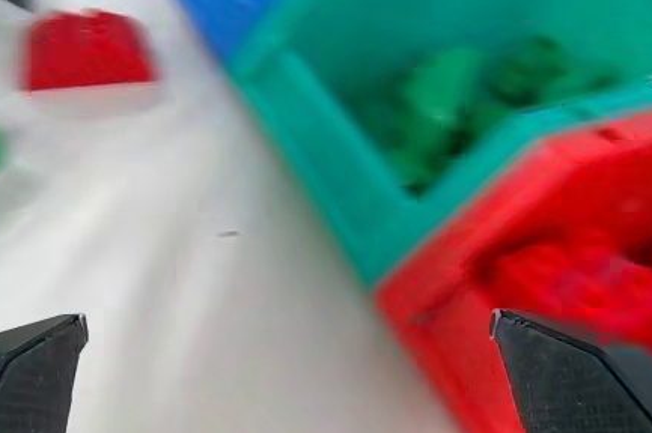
If the red block at pixel (94, 47) is the target, which direction of camera turn would correct the aim, right or left?
a) left
b) right

a

If the red block at pixel (94, 47) were pushed sideways toward the image's middle, would it go right or left?
a) right
b) left

a

